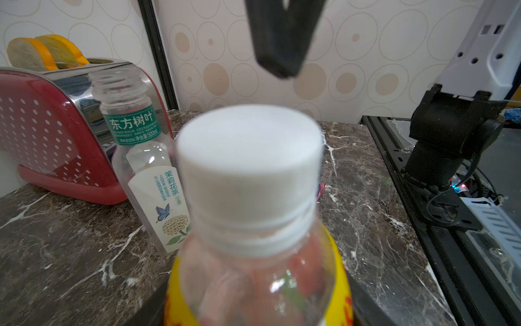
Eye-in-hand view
For a student exercise: find the displacement, in the gripper frame, from the fingertips to the green label seen at [134, 128]. Give it in inches.
left by 4.3in, up by 1.6in, forward by 3.7in

What 3D move, in the hand's own frame, puts the fingertips on the bottle seen at [143, 157]? Give it in inches.
left by 4.3in, up by 0.5in, forward by 3.7in

Left or right of the claw is the yellow-red label seen at [339, 313]?
right

Where along the depth axis is the yellow-red label seen at [339, 313], counting from the camera? Give it in inches.
2.5in

